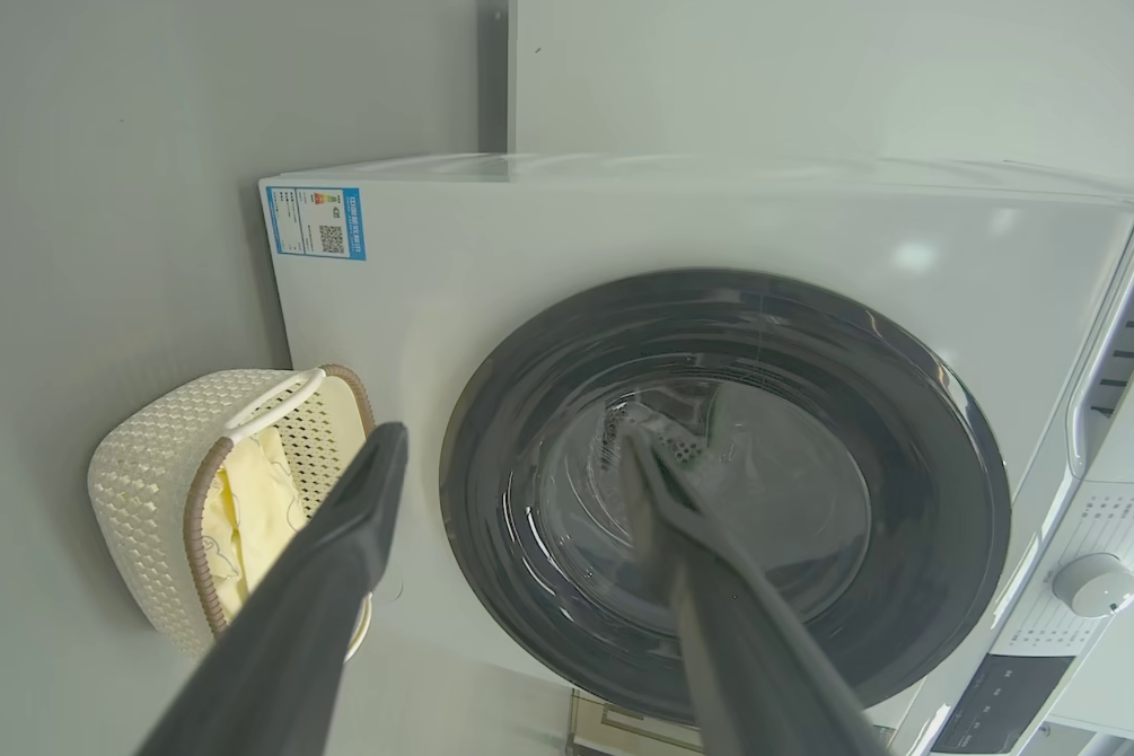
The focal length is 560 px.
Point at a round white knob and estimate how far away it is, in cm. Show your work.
Position in the image: (1097, 583)
Edge pixels: (1069, 609), (1118, 560)
Apparent size = √((1118 - 1069)² + (609 - 560)²) = 69 px
Physical size ≈ 5.2 cm
Distance from the camera = focal length · physical size / apparent size = 560 · 5.2 / 69 = 42.2 cm
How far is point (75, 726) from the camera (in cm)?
44.9
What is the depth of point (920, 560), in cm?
43.3
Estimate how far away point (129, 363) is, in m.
0.468
